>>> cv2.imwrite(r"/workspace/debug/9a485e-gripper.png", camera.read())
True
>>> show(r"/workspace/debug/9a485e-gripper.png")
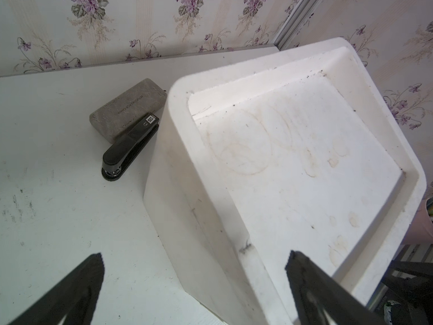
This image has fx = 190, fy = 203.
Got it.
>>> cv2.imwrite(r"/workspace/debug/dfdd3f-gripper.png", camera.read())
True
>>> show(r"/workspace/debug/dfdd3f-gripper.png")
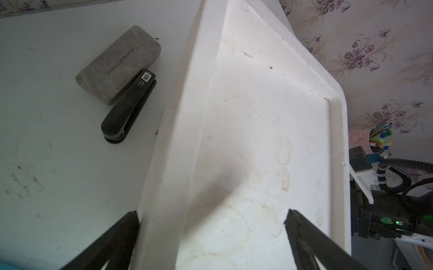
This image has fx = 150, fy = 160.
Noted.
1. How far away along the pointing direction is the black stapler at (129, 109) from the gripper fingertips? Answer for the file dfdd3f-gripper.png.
Along where the gripper points, the separation between its tips and the black stapler at (129, 109) is 19.5cm.
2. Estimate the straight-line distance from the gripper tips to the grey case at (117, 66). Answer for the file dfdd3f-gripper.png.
The Euclidean distance from the gripper fingertips to the grey case at (117, 66) is 31.8cm.
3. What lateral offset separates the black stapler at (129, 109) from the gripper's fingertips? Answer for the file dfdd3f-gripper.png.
With respect to the gripper tips, the lateral displacement of the black stapler at (129, 109) is 15.0cm to the left.
